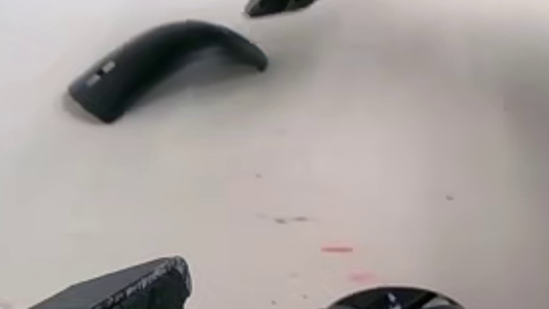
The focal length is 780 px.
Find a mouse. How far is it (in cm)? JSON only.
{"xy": [106, 92], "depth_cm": 40.4}
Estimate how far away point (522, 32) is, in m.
0.46
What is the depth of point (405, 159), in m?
0.36
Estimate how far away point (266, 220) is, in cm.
32.5
